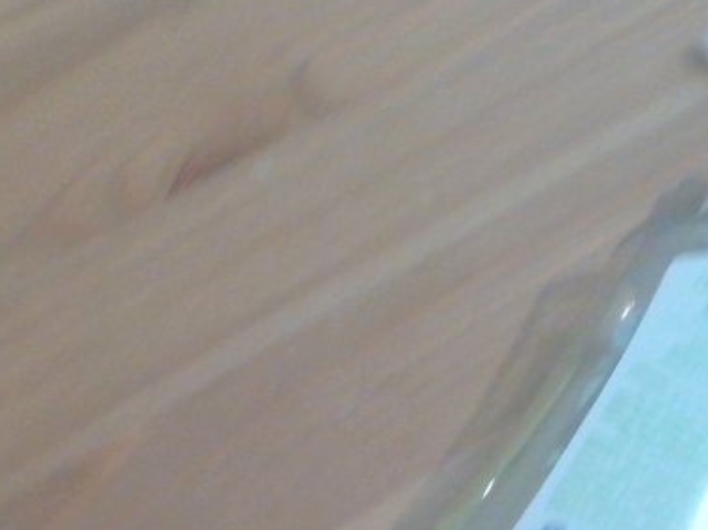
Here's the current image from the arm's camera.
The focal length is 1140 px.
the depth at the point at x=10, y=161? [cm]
around 29.7 centimeters
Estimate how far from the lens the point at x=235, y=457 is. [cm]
around 26.6 centimeters
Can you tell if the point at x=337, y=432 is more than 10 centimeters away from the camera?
yep
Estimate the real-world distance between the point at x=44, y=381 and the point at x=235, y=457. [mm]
around 50 millimeters
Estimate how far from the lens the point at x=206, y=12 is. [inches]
around 12.5 inches
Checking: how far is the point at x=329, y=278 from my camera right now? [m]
around 0.285 meters
